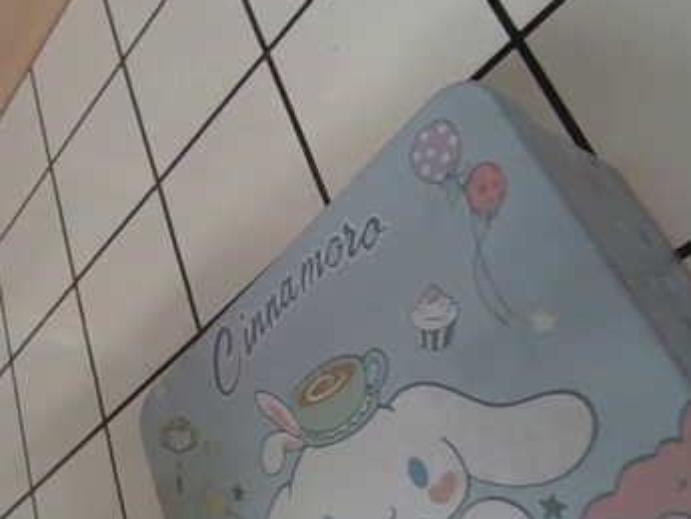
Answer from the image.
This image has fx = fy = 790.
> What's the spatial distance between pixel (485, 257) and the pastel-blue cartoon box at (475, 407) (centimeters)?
3.7 centimeters
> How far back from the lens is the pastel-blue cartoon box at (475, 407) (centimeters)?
19.3 centimeters
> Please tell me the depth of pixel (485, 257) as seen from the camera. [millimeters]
199 millimeters
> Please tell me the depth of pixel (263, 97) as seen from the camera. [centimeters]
39.2 centimeters
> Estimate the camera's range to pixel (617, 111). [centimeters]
26.7 centimeters
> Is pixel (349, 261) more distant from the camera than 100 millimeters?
yes
